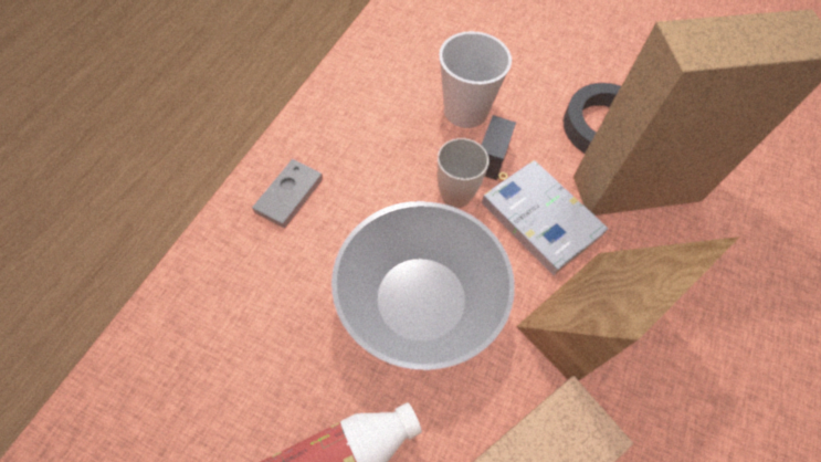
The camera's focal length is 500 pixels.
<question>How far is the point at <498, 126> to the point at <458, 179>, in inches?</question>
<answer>5</answer>
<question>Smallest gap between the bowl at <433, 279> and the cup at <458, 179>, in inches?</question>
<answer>1</answer>
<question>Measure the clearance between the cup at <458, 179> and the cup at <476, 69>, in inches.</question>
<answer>3</answer>
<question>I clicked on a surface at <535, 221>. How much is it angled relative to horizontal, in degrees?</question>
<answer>0</answer>
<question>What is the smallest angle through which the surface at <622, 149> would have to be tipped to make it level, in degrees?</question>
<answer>90</answer>
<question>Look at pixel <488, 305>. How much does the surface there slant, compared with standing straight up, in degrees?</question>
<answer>37</answer>
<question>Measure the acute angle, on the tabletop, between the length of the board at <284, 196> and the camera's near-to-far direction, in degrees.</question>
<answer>26</answer>
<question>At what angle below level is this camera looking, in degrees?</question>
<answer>60</answer>
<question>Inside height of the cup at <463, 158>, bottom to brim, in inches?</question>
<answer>3</answer>
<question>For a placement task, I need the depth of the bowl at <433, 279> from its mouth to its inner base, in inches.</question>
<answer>2</answer>
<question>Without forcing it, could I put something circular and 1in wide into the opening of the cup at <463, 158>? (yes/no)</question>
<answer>yes</answer>
